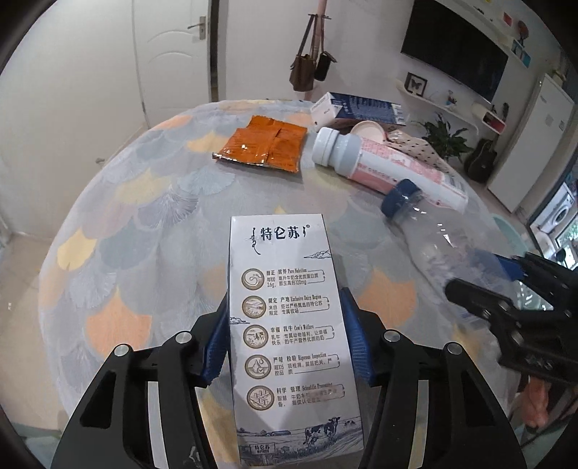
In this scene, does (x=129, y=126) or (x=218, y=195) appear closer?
(x=218, y=195)

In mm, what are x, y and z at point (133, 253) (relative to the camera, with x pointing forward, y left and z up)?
(136, 115, -11)

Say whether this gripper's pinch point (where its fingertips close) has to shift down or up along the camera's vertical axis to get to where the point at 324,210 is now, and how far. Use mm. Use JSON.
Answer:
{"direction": "up", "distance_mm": 59}

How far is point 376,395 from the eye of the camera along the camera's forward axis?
4.21 inches

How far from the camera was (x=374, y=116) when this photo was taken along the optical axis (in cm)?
22.8

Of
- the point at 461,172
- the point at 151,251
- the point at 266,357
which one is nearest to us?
the point at 266,357

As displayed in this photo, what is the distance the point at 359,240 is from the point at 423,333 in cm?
9.1

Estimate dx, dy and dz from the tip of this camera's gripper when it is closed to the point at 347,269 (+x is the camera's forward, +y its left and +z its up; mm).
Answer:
(27, -43, 13)

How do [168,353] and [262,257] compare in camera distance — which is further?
[262,257]

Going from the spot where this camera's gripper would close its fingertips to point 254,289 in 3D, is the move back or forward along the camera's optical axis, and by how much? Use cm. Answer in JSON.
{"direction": "back", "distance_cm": 2.7}

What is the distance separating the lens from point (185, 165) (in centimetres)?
19.4

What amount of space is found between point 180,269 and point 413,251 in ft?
0.592

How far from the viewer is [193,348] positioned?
0.071 meters

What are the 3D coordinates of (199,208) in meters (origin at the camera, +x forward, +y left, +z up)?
(0.169, 0.071, 0.025)

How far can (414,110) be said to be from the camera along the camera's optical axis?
1402 mm

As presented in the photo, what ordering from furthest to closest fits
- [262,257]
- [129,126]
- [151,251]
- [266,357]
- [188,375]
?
[129,126], [151,251], [262,257], [266,357], [188,375]

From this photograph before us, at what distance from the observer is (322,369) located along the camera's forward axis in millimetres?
85

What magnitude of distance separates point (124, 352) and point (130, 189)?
0.541ft

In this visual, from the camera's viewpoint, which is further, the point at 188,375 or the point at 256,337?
the point at 256,337

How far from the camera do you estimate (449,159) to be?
1.687 metres

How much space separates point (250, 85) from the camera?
4.492 ft

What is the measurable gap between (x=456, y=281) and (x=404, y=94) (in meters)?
1.861

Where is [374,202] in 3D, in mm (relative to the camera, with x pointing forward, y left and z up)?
(201, -83, 35)

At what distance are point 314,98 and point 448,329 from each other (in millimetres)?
1759

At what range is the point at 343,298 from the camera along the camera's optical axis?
106 mm

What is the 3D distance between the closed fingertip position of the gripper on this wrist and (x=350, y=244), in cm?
7.0

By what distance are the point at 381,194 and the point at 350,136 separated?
0.066 meters
